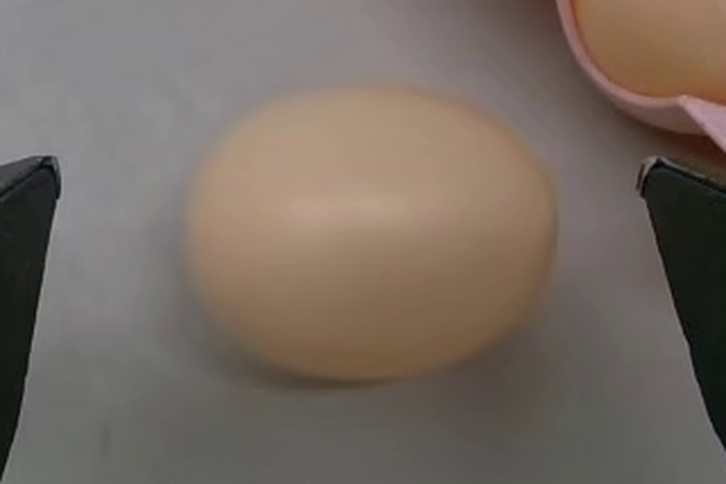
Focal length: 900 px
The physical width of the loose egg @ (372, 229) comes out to 2 inches.
